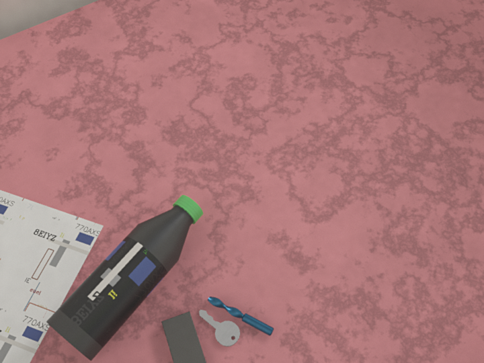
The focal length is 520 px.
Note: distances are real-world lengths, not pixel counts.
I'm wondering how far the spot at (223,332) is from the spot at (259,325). roughly 35 mm
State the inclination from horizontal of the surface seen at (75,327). roughly 13 degrees
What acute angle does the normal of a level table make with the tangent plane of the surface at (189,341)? roughly 90 degrees
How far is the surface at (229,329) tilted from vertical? roughly 90 degrees
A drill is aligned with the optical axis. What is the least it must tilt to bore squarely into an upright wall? roughly 61 degrees
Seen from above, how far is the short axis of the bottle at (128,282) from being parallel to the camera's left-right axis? roughly 37 degrees
